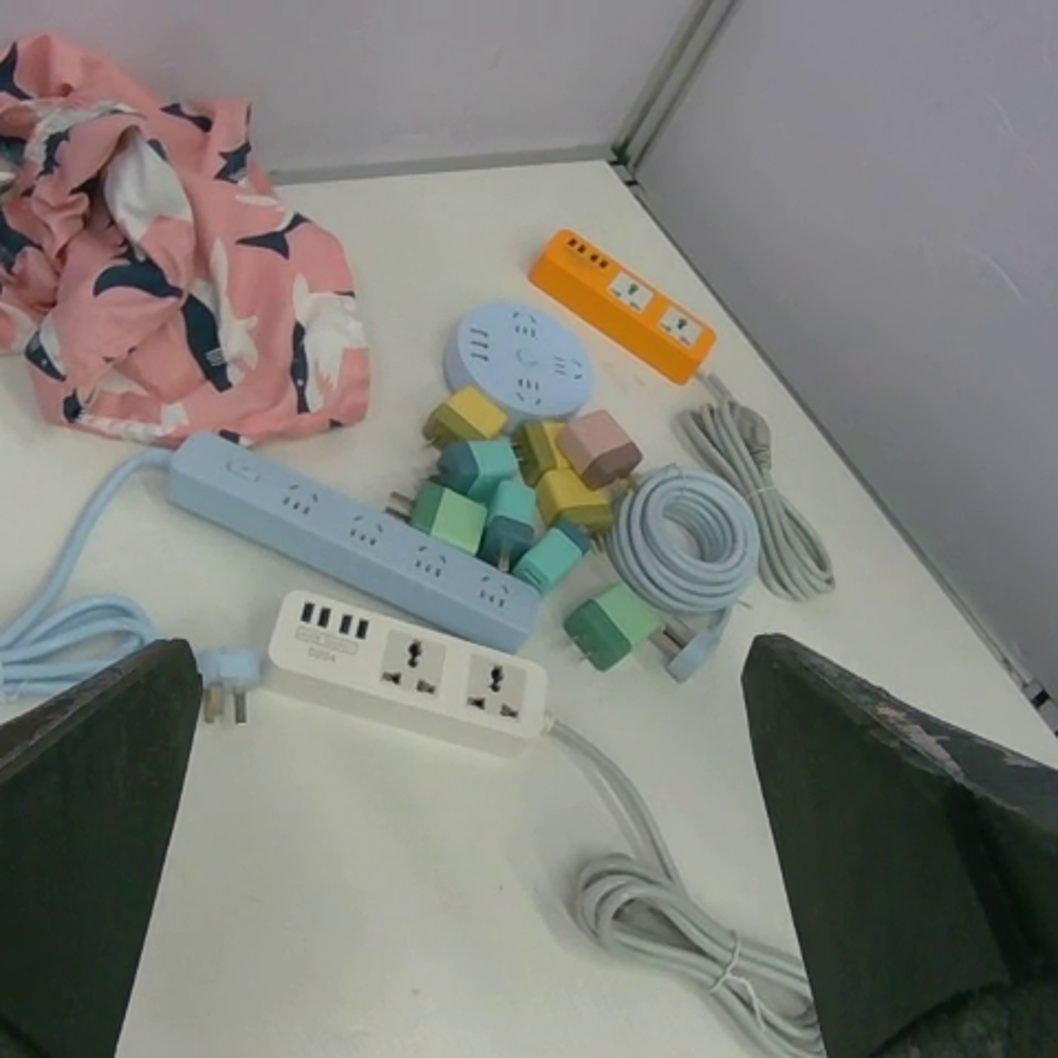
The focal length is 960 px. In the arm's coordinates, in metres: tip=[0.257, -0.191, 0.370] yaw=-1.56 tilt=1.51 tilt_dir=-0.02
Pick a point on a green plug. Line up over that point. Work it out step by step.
Green plug: at (448, 516)
Where the gripper would land: (202, 1015)
Offset right in the picture ≈ 0.103 m
Offset up in the picture ≈ 0.280 m
Picture right, in the arm's axes = (cos(yaw), sin(yaw)) = (cos(-1.56), sin(-1.56)) = (0.011, -1.000)
Picture up, in the arm's axes = (-sin(yaw), cos(yaw)) = (1.000, 0.011)
Move = offset right × picture right + offset up × picture up = 0.103 × (0.011, -1.000) + 0.280 × (1.000, 0.011) = (0.281, -0.100) m
Target = tip + move = (0.257, -0.191) + (0.281, -0.100) = (0.538, -0.291) m
Distance to move = √(0.281² + (-0.100)²) = 0.298 m
Lined up before the move (within 0.02 m)? 0.298 ≥ 0.02, so no
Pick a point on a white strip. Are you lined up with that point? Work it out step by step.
White strip: at (408, 668)
Where the gripper would land: (202, 1015)
Offset right in the picture ≈ 0.082 m
Offset up in the picture ≈ 0.171 m
Picture right, in the arm's axes = (cos(yaw), sin(yaw)) = (cos(-1.56), sin(-1.56)) = (0.011, -1.000)
Picture up, in the arm's axes = (-sin(yaw), cos(yaw)) = (1.000, 0.011)
Move = offset right × picture right + offset up × picture up = 0.082 × (0.011, -1.000) + 0.171 × (1.000, 0.011) = (0.172, -0.080) m
Target = tip + move = (0.257, -0.191) + (0.172, -0.080) = (0.429, -0.271) m
Distance to move = √(0.172² + (-0.080)²) = 0.190 m
Lined up (within 0.02 m)? 0.190 ≥ 0.02, so no
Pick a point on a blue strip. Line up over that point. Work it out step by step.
Blue strip: at (358, 541)
Where the gripper would land: (202, 1015)
Offset right in the picture ≈ 0.047 m
Offset up in the picture ≈ 0.244 m
Picture right, in the arm's axes = (cos(yaw), sin(yaw)) = (cos(-1.56), sin(-1.56)) = (0.011, -1.000)
Picture up, in the arm's axes = (-sin(yaw), cos(yaw)) = (1.000, 0.011)
Move = offset right × picture right + offset up × picture up = 0.047 × (0.011, -1.000) + 0.244 × (1.000, 0.011) = (0.245, -0.044) m
Target = tip + move = (0.257, -0.191) + (0.245, -0.044) = (0.502, -0.235) m
Distance to move = √(0.245² + (-0.044)²) = 0.249 m
Lined up before the move (within 0.02 m)? 0.249 ≥ 0.02, so no
